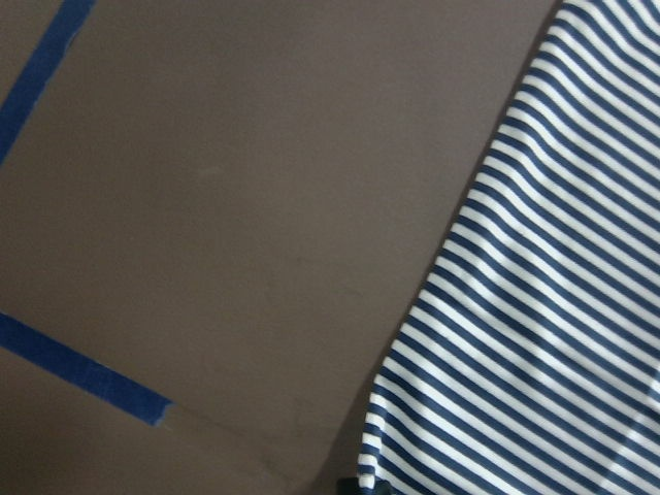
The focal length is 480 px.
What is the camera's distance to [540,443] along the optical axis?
18.2 centimetres

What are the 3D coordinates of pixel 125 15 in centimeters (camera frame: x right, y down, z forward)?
(-7.8, -8.9, 18.1)

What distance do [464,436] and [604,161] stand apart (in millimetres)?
121

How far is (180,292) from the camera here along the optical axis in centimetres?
17.8

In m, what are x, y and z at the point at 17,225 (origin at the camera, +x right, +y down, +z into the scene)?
(-0.116, -0.009, 0.178)

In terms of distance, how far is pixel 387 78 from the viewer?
181mm

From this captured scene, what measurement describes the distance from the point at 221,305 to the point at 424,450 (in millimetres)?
93

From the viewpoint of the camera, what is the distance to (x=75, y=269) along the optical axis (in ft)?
0.58

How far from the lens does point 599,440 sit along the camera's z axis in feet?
0.60

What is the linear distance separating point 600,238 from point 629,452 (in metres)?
0.08

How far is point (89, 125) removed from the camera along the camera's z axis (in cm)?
17.9

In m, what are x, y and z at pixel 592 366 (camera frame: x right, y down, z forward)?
(0.101, 0.045, 0.185)

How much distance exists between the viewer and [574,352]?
0.18m

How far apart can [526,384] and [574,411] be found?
2.2cm

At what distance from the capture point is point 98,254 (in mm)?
177

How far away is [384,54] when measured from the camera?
182 mm

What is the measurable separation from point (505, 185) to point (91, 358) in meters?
0.17

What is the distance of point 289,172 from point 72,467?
13.4 cm
